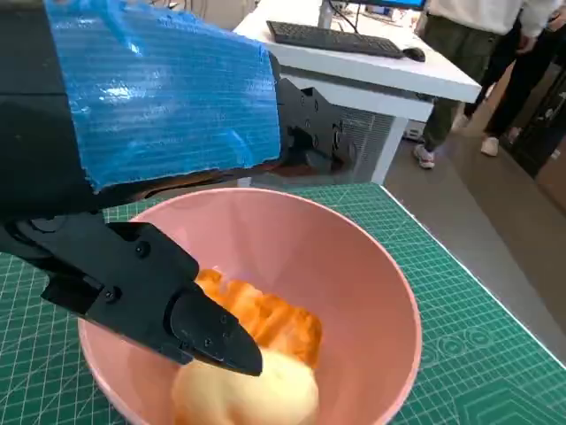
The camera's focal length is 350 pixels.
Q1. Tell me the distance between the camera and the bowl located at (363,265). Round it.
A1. 26 cm

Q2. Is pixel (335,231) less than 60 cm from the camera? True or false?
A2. true

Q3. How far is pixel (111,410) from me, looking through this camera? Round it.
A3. 21 cm

